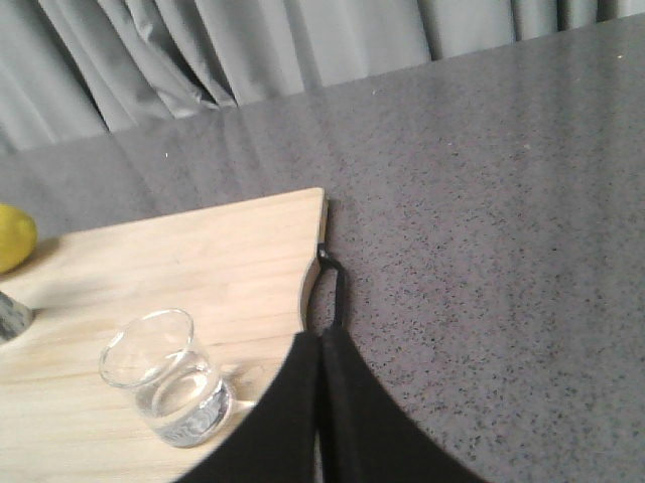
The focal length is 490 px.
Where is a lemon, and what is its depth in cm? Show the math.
Location: (18, 233)
Opposite edges: (18, 208), (18, 264)
Size in the image = 264 - 208 = 56 px
True size: about 5.2 cm
Depth = focal length * true size / size in the image = 490 * 5.2 / 56 = 45.5 cm
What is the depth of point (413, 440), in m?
0.071
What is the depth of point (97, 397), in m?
0.314
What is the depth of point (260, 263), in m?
0.379
